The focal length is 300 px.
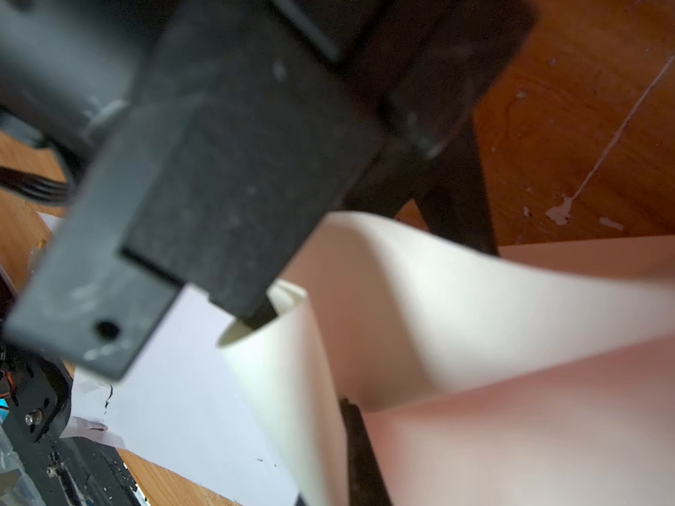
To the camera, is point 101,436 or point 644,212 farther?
point 101,436

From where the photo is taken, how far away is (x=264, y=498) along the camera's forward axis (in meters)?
0.209

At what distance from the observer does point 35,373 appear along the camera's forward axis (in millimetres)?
289

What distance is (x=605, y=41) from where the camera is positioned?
13.7 cm

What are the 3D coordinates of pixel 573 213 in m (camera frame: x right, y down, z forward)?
(0.114, -0.018, 0.143)

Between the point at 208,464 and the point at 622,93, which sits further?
the point at 208,464

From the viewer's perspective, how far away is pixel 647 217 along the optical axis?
133mm

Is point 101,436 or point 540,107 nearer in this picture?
point 540,107

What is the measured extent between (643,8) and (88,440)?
0.469 meters

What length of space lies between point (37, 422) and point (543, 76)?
1.543 feet

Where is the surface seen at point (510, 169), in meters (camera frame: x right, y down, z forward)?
(0.089, -0.040, 0.152)

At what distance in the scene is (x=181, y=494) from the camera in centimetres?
23.5

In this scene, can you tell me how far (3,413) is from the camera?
0.305 meters

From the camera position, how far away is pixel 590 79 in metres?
0.139

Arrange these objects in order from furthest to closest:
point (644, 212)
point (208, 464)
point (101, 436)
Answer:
point (101, 436), point (208, 464), point (644, 212)

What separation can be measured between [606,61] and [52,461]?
1.646 ft

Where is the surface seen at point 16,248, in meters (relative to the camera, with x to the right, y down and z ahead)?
(-0.321, -0.004, 0.305)

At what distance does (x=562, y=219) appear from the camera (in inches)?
5.69

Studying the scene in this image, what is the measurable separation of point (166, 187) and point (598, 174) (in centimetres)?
17.8

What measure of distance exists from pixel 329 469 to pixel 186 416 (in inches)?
8.25

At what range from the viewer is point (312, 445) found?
0.067 m

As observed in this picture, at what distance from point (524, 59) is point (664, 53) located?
0.055 m

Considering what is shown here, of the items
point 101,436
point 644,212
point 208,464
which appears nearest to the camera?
point 644,212
